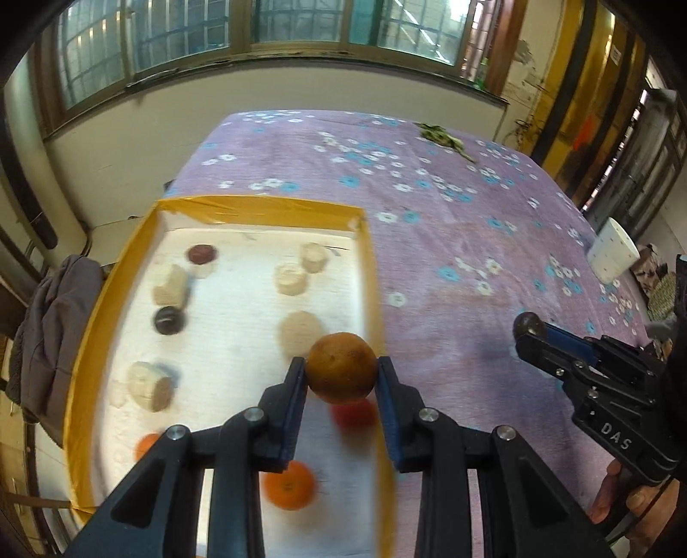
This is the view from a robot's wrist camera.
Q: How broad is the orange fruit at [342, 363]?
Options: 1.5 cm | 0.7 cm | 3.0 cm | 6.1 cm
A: 3.0 cm
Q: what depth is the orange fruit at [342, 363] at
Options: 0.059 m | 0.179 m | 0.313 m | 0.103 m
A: 0.103 m
